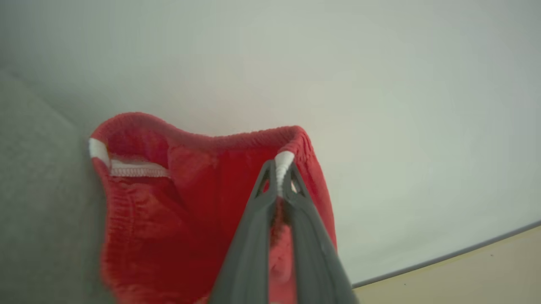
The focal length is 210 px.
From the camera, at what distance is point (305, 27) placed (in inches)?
9.69

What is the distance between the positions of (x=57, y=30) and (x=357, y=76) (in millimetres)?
358

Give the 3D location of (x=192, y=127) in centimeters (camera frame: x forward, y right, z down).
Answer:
(30.1, -11.6, -4.7)

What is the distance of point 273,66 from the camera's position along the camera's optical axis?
0.884ft

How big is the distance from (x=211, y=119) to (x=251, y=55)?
10.5 cm

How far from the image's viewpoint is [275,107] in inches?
12.12

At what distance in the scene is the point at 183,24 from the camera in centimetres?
21.9

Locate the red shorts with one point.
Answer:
[168,211]

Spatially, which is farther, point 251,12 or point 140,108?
point 140,108

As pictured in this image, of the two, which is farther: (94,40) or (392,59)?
(392,59)

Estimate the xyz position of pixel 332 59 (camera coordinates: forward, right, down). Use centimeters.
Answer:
(27.8, 8.4, -13.7)

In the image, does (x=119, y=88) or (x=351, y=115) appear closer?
(x=119, y=88)

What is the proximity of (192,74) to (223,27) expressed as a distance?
6.6 centimetres

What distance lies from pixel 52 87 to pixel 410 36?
0.45 meters

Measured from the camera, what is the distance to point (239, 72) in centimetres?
26.5

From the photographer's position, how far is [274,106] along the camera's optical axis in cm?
30.6

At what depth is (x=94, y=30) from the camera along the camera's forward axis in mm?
205

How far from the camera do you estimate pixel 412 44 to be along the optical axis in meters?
0.27
